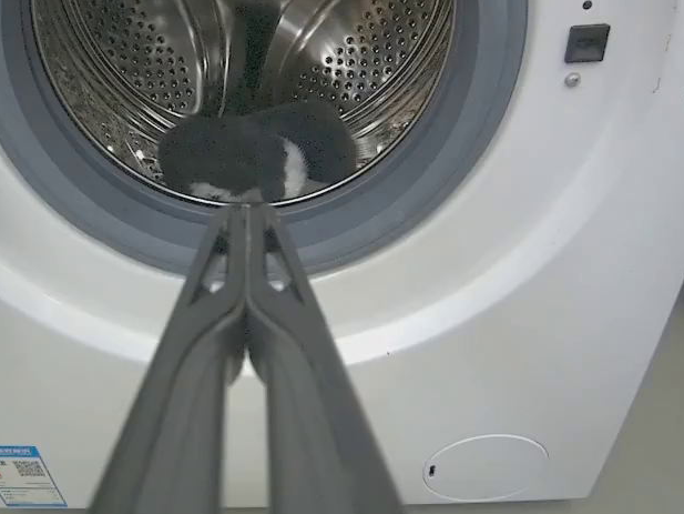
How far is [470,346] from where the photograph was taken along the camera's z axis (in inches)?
17.60

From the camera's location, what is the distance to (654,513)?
2.044 feet

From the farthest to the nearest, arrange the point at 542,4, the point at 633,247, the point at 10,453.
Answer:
1. the point at 10,453
2. the point at 633,247
3. the point at 542,4

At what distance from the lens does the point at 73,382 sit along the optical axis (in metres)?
0.443

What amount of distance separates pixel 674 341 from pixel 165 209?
2.314 feet

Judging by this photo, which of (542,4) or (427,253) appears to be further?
(427,253)

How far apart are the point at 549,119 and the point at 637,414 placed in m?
0.496

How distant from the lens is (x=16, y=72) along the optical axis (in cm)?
31.6

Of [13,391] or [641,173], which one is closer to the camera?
[641,173]

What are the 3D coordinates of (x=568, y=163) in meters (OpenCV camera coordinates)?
(0.147, -0.062, 0.377)

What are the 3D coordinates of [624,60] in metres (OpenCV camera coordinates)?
(0.167, -0.117, 0.335)

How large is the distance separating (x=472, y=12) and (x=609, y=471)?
0.545 m

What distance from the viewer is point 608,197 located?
14.65 inches

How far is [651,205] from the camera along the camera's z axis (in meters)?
0.380

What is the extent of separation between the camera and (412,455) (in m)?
0.533

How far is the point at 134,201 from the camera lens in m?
0.420

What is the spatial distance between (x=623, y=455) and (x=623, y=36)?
509mm
